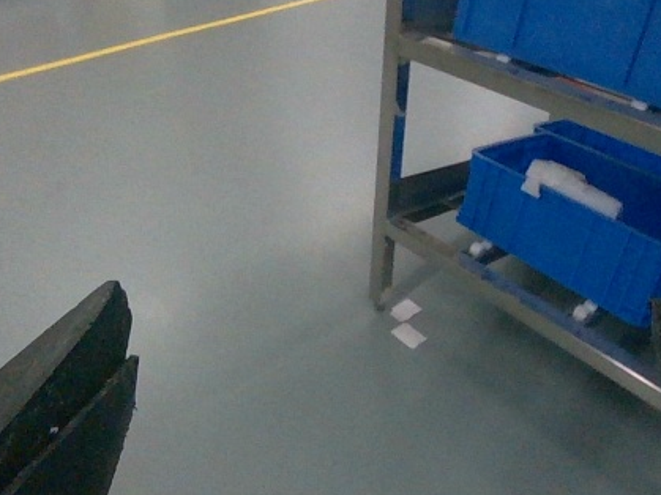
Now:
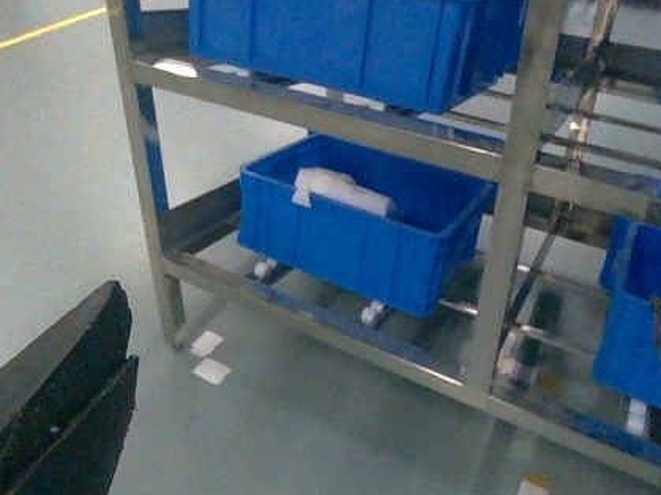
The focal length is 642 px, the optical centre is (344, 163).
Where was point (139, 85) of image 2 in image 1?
[401, 60]
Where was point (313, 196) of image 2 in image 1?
[543, 187]
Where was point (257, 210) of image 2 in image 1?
[482, 192]
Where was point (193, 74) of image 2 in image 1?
[455, 55]
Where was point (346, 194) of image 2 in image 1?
[577, 191]
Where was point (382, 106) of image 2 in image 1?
[645, 106]
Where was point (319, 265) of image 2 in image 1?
[536, 255]
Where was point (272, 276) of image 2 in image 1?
[486, 257]
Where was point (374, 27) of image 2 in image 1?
[651, 28]
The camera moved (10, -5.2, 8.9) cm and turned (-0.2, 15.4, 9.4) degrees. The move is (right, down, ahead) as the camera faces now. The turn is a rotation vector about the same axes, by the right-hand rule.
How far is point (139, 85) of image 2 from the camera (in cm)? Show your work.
In image 1: (401, 60)
Lens distortion: small
Corrected for the turn = (401, 60) rotated by (0.2, -15.4, -9.4) degrees = (210, 62)
Parallax in x = 210 − 139 = 71 px
Pixels from centre = 210 − 344 = -134 px
Depth = (focal length × move right − pixels from centre × move ahead) / parallax = (642 × 10 − (-134) × 8.9) / 71 = (6420 − (-1192.6)) / 71 = 7612.6 / 71 = 107.2 cm
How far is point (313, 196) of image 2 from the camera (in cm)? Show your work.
In image 1: (543, 187)
Lens distortion: small
Corrected for the turn = (543, 187) rotated by (0.2, -15.4, -9.4) degrees = (366, 166)
Parallax in x = 366 − 313 = 53 px
Pixels from centre = 366 − 344 = 22 px
Depth = (focal length × move right − pixels from centre × move ahead) / parallax = (642 × 10 − 22 × 8.9) / 53 = (6420 − 195.8) / 53 = 6224.2 / 53 = 117.4 cm
